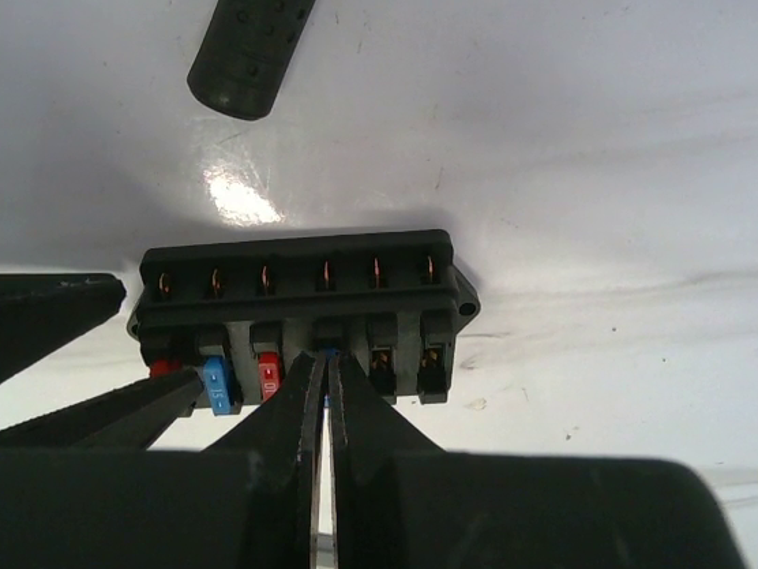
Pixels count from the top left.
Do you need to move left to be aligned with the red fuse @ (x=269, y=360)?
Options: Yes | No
Yes
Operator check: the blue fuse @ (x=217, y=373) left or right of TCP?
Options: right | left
left
